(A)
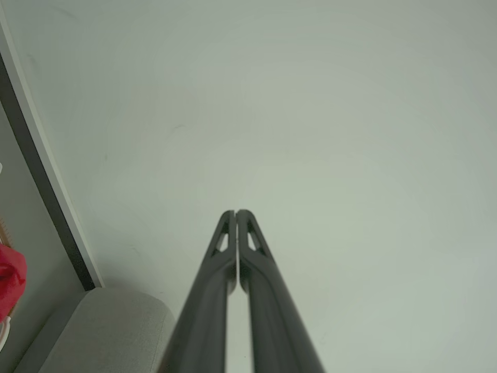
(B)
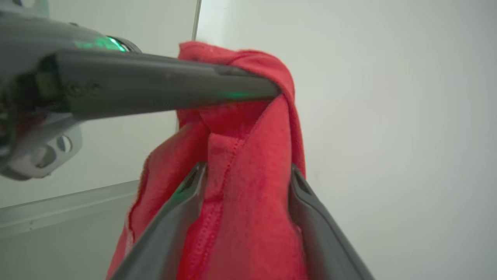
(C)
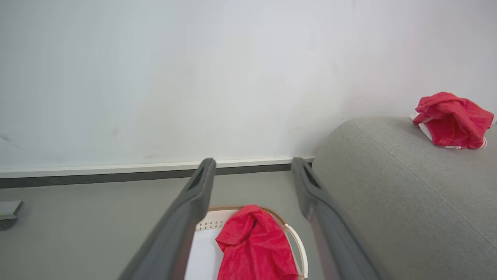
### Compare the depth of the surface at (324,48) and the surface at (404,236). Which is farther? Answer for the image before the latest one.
surface at (324,48)

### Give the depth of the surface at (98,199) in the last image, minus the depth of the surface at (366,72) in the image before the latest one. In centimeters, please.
9.7

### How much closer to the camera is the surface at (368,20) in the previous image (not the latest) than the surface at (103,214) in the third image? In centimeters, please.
8.9

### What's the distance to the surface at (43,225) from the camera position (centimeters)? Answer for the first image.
61.6

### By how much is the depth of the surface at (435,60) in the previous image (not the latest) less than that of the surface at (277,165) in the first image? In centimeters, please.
22.5

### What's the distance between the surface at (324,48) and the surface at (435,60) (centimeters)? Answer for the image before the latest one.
26.3

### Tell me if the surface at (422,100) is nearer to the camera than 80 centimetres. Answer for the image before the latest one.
Yes.

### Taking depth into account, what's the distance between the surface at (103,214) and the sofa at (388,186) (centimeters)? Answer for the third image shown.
75.9

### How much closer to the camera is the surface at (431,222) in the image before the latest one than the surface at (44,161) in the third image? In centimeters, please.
11.7

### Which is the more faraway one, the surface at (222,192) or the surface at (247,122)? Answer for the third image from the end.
surface at (222,192)

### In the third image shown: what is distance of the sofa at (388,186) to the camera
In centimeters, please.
42.5

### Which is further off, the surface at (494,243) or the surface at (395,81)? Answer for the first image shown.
surface at (494,243)

